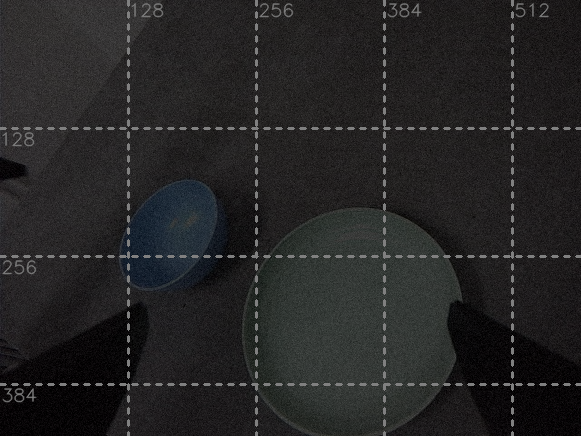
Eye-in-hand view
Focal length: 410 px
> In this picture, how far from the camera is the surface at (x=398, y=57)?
49.8 cm
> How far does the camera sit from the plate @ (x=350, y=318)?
37.3 cm
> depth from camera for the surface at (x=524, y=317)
31.6 cm
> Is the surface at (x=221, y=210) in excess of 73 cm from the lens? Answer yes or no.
no
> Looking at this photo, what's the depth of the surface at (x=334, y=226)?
40.4 cm
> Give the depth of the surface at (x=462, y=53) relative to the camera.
45.9 cm
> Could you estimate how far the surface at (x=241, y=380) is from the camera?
39.5 cm
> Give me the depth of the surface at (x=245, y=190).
50.9 cm
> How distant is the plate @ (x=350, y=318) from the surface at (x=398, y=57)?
32.1 cm
